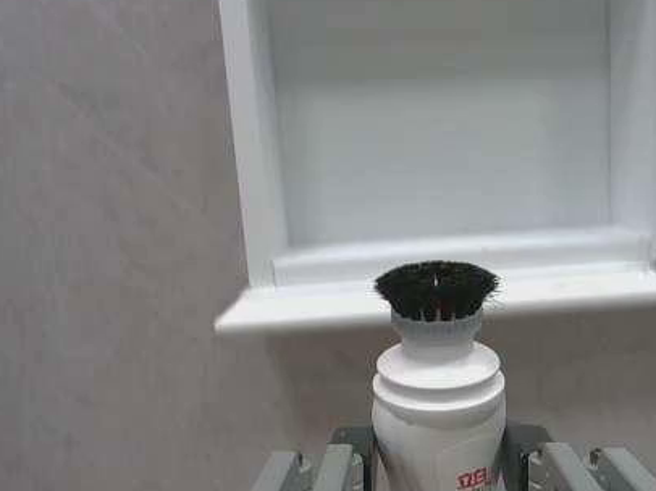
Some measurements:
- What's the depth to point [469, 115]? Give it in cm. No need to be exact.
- 48 cm.
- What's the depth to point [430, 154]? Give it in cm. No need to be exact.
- 49 cm.
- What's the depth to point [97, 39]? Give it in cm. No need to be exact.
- 51 cm.
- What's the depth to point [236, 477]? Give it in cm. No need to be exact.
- 54 cm.
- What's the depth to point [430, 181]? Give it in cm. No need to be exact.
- 49 cm.
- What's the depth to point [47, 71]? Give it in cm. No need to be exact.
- 52 cm.
